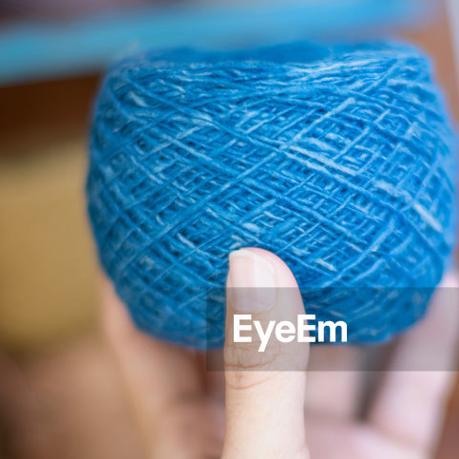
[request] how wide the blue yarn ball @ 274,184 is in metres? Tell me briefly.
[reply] About 0.095 m across.
